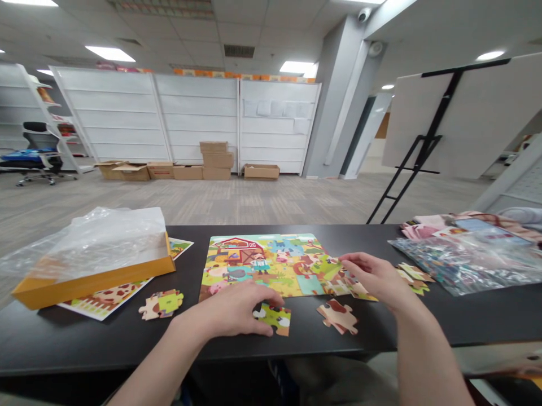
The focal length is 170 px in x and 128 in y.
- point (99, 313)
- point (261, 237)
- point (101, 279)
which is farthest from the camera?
point (261, 237)

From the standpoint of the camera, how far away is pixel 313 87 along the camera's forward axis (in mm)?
2486

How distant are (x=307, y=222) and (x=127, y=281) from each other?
1542 mm

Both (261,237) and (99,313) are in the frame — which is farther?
(261,237)

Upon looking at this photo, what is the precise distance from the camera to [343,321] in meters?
0.300

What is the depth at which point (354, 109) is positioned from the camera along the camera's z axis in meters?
2.643

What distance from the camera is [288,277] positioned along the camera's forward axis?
1.240 feet

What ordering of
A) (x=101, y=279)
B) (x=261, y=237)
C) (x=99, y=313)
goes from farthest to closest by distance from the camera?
(x=261, y=237) > (x=101, y=279) > (x=99, y=313)

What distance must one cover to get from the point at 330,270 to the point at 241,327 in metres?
0.204

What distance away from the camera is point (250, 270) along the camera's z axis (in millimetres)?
385

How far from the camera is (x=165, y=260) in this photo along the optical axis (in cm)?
33.7

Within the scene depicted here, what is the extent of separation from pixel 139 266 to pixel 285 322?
30.2 cm

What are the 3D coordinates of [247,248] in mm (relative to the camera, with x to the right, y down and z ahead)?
(-65, 160, 456)

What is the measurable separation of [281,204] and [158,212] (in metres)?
1.637

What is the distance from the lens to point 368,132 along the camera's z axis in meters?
3.018

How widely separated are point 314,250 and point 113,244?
472 mm

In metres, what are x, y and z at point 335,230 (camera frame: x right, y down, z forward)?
(0.587, 0.333, 1.677)

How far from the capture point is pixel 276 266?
40.5cm

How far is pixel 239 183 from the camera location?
2716 millimetres

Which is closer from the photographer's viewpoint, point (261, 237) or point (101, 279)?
point (101, 279)

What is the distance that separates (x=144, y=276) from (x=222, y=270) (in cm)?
15.7

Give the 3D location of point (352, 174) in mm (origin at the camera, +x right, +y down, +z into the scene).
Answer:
(1498, -704, 3468)
